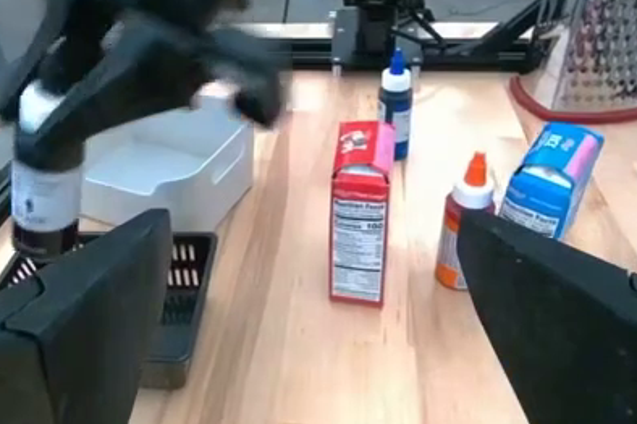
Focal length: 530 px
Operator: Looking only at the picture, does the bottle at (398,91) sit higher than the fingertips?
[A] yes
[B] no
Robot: [A]
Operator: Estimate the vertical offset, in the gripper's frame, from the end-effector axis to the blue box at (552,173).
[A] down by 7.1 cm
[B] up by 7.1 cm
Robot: [A]
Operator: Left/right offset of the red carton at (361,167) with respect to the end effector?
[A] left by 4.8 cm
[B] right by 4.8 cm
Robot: [B]
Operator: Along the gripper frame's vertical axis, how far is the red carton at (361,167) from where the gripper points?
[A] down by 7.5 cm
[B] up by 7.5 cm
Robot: [A]
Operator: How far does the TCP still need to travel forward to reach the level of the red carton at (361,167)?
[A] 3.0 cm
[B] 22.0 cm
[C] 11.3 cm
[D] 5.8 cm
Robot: [B]
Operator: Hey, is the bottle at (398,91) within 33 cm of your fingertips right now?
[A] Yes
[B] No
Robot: [B]
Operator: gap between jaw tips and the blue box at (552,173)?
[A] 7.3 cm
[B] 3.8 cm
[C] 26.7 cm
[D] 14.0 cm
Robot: [C]
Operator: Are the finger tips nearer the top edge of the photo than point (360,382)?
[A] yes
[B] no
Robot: [A]
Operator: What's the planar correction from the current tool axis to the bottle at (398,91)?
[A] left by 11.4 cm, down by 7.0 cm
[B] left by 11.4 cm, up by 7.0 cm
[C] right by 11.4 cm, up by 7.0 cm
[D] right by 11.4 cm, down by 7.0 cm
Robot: [D]
